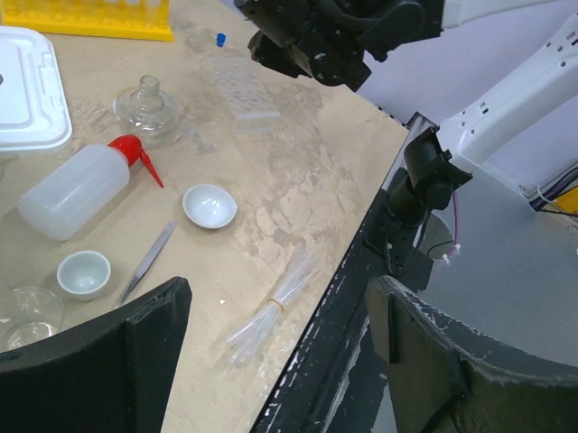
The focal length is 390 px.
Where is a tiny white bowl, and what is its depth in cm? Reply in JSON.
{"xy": [209, 205], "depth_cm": 48.5}
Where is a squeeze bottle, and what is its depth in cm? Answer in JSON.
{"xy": [60, 203], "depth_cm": 37.8}
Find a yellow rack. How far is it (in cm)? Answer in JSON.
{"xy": [114, 18], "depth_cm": 60.6}
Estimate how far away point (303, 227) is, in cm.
54.1
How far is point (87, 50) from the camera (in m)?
0.57
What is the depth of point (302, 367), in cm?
42.8
